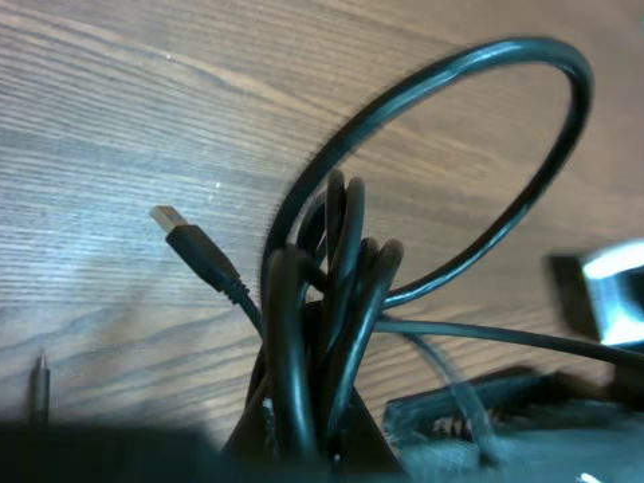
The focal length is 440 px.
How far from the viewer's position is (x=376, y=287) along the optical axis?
8.8cm

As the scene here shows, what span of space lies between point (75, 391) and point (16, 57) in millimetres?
179

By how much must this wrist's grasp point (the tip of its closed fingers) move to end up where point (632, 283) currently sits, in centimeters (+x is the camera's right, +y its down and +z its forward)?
(12.2, -1.8, 7.3)

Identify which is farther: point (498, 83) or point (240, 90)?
point (498, 83)

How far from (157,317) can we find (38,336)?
58 mm

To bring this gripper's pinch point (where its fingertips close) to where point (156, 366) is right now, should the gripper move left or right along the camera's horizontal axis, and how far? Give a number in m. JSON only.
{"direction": "left", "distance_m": 0.091}

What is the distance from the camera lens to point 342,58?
0.366 m

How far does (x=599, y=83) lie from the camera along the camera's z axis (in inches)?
26.29

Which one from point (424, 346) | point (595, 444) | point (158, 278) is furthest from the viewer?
point (424, 346)

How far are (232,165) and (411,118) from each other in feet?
0.627

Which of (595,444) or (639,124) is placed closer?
(595,444)

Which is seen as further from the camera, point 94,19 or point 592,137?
point 592,137

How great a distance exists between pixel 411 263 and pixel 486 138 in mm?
190

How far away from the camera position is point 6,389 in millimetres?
204

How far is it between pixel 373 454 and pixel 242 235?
23.6 centimetres

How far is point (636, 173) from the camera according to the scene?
2.266 ft

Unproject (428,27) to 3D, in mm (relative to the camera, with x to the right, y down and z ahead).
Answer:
(109, -218, 443)

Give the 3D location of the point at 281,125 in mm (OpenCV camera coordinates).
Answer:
(-30, -85, 320)

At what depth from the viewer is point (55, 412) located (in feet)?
0.699

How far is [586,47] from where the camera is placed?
2.182ft

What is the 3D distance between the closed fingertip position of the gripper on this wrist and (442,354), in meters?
0.305

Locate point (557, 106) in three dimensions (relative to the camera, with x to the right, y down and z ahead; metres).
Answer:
(0.312, -0.179, 0.577)

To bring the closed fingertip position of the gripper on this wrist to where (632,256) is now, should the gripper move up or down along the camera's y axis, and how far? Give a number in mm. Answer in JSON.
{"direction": "up", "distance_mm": 28}

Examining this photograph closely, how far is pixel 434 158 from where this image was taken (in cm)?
41.2

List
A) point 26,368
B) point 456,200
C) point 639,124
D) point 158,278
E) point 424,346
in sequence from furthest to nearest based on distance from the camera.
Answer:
1. point 639,124
2. point 456,200
3. point 424,346
4. point 158,278
5. point 26,368

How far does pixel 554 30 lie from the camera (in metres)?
0.611

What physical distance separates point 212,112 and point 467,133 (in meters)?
0.276
